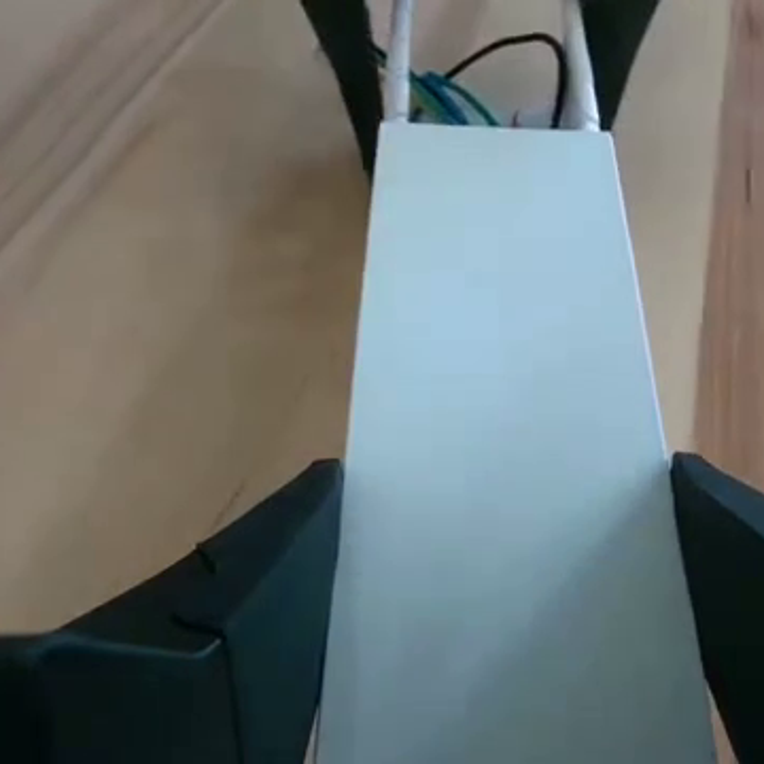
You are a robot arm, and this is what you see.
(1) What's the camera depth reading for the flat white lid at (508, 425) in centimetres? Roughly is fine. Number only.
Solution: 10
